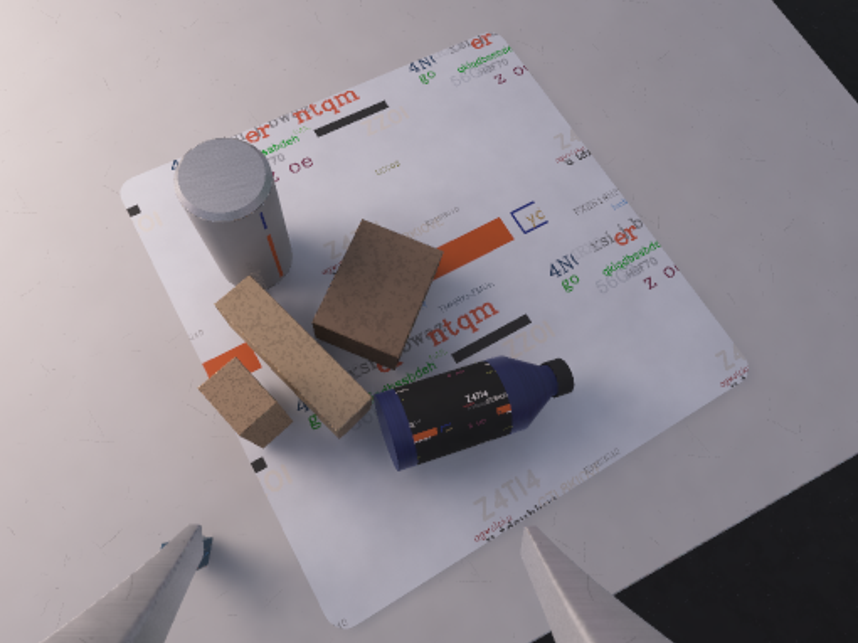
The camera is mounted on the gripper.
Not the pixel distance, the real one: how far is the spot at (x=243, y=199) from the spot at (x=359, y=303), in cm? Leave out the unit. 11.9
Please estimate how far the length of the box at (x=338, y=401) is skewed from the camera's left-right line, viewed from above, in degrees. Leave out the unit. 43
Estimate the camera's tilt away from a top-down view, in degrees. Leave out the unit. 22
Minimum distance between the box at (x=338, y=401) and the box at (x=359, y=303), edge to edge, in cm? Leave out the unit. 1.0
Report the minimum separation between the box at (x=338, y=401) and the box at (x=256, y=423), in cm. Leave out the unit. 1.6
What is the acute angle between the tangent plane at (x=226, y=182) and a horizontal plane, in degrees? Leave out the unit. 0
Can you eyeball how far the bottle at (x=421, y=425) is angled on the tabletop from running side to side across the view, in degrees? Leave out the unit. 20
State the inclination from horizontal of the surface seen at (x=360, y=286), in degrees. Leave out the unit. 0
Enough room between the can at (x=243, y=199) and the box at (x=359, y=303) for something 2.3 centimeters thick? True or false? True.
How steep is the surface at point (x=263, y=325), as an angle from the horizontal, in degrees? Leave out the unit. 0
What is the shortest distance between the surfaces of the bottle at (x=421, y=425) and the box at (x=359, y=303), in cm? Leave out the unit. 2.0
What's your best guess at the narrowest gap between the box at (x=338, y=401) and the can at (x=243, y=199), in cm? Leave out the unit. 0.7
